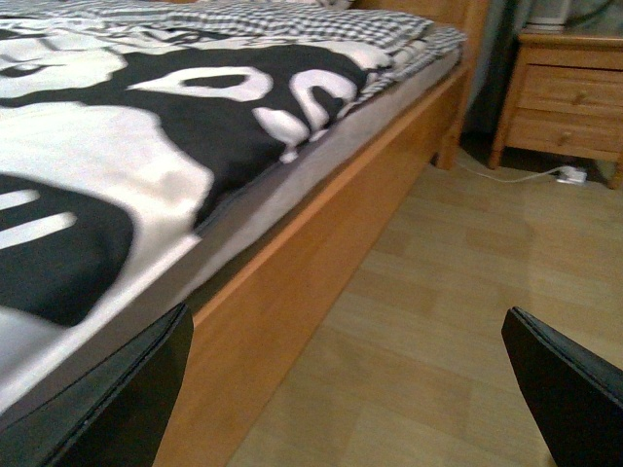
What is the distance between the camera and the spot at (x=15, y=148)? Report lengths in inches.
9.0 inches

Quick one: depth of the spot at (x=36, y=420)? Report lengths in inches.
2.4 inches

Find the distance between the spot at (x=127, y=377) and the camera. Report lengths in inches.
2.8 inches

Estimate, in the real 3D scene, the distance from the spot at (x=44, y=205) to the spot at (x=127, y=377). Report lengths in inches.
6.5 inches

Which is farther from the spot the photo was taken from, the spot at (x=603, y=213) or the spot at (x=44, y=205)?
The spot at (x=603, y=213)

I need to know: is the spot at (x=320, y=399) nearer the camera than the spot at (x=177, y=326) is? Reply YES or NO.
NO

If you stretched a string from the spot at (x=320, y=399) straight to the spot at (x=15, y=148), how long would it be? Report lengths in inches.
22.0 inches

